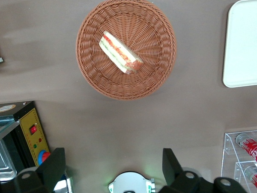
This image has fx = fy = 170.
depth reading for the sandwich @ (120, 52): 44.4 centimeters
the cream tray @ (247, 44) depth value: 52.8 centimeters
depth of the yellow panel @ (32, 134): 57.1 centimeters
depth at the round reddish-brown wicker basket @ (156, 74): 53.8 centimeters
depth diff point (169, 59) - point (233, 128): -13.7 centimeters
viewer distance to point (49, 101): 60.0 centimeters
